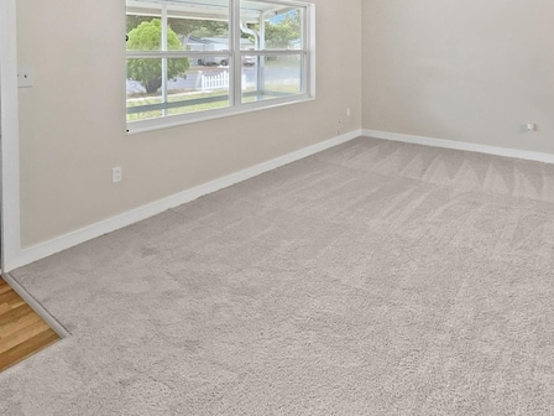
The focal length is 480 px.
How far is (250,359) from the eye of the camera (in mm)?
2129

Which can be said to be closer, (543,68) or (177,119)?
(177,119)

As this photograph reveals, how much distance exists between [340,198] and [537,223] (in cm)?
161

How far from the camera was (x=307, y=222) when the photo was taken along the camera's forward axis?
3.74m

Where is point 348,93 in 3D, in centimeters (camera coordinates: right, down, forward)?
(102, -163, 666)

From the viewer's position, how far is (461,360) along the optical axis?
6.70ft

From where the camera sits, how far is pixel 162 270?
3.02 meters

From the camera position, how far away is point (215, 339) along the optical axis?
7.51ft

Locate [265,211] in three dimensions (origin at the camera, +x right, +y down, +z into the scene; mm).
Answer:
(-94, 22, 4028)

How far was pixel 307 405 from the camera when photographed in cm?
184

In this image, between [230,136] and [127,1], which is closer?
[127,1]

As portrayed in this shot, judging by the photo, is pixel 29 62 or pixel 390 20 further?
pixel 390 20

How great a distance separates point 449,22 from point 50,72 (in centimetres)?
486

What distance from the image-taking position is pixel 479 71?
19.1ft

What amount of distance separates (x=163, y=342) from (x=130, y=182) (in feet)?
6.12

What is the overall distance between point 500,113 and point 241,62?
3.32m

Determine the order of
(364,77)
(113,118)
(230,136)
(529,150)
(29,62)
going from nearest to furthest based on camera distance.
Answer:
(29,62) → (113,118) → (230,136) → (529,150) → (364,77)

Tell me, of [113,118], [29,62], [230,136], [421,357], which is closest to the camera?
[421,357]

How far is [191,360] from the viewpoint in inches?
84.3

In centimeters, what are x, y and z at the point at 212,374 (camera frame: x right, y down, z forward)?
(-27, 69, 205)

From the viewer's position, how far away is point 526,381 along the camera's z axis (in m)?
1.89

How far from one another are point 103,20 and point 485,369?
324 cm

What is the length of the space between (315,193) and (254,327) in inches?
88.6
